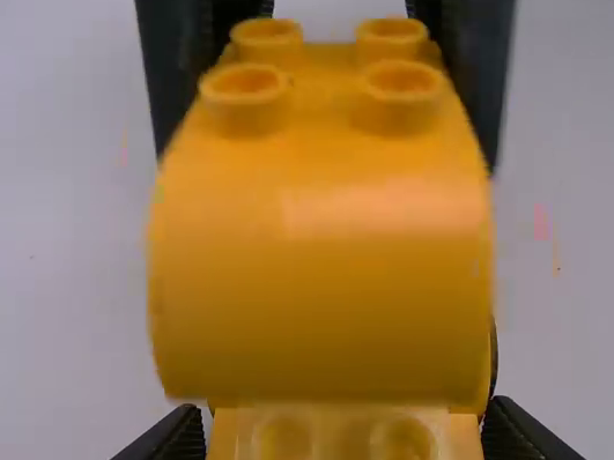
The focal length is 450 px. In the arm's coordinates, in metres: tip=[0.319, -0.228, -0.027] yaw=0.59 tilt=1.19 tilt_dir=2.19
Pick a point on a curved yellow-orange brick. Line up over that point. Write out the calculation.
Curved yellow-orange brick: pixel (322, 260)
Going straight down, the gripper lands at: (342, 427)
Offset right in the picture ≈ 0.003 m
Offset up in the picture ≈ -0.009 m (measured in the arm's xy plane; from this camera angle, the point appears above the landing spot)
Picture right, in the arm's axes = (cos(yaw), sin(yaw)) = (cos(0.59), sin(0.59)) = (0.831, 0.556)
Picture up, in the arm's axes = (-sin(yaw), cos(yaw)) = (-0.556, 0.831)
Move = offset right × picture right + offset up × picture up = 0.003 × (0.831, 0.556) + (-0.009) × (-0.556, 0.831) = (0.007, -0.006) m
Target = tip + move = (0.319, -0.228) + (0.007, -0.006) = (0.326, -0.234) m
Distance to move = √(0.007² + (-0.006)²) = 0.009 m
Lined up before the move (within 0.02 m)? 0.009 < 0.02, so yes
